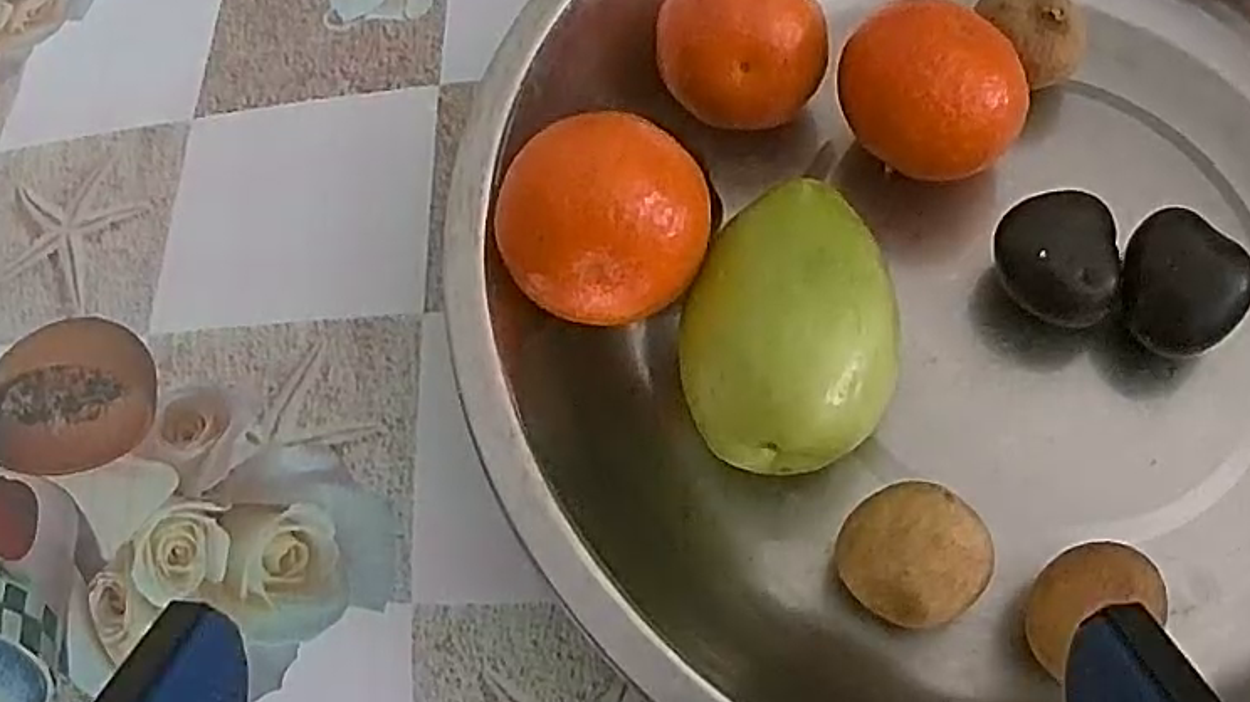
how long the green pear near (788, 318) is? 5.3 cm.
open gripper how much for the green pear near (788, 318)? 3.7 cm.
How far is the small brown round fruit near (909, 553) from where the picture was taken? 16.4 cm.
